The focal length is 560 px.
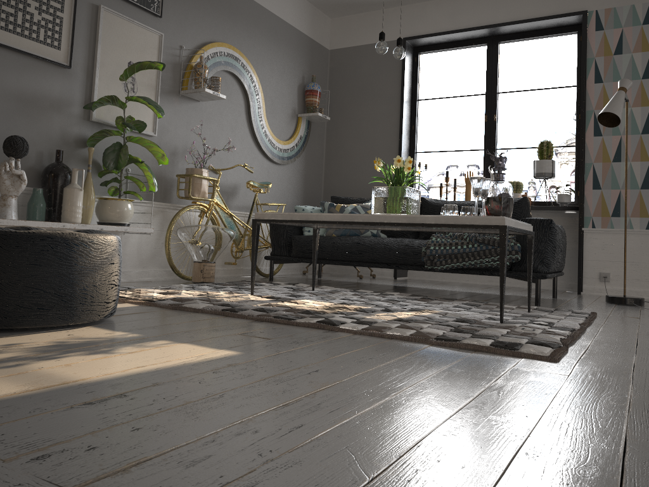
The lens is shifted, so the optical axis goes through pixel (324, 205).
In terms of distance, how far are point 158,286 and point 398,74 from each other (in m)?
3.73

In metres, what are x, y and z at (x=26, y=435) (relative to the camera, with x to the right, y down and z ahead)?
(-0.50, 0.39, 0.94)

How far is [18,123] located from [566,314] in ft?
11.0

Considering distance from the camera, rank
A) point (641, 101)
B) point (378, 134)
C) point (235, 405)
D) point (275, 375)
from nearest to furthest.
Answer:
1. point (235, 405)
2. point (275, 375)
3. point (641, 101)
4. point (378, 134)

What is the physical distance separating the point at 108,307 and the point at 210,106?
9.82ft

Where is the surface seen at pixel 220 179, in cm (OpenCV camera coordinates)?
(-92, -22, 496)

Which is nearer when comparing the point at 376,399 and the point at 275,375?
the point at 376,399

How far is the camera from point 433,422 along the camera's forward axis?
111 centimetres

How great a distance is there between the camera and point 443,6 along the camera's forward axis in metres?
5.96

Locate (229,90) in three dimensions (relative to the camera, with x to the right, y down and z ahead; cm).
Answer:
(-85, -103, 506)

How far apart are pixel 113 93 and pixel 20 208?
104 cm

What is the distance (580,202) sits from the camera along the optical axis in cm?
510

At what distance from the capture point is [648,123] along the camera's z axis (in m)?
4.92

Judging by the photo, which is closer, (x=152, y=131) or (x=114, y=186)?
(x=114, y=186)

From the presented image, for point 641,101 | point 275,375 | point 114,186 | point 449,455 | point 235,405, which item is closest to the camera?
point 449,455

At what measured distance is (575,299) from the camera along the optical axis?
4383mm

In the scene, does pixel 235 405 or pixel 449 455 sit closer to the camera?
pixel 449 455

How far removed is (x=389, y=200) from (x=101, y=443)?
7.89ft

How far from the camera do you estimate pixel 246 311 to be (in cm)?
252

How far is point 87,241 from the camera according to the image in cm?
201

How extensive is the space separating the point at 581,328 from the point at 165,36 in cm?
357

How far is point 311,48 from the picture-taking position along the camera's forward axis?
247 inches

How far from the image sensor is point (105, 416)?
3.46ft
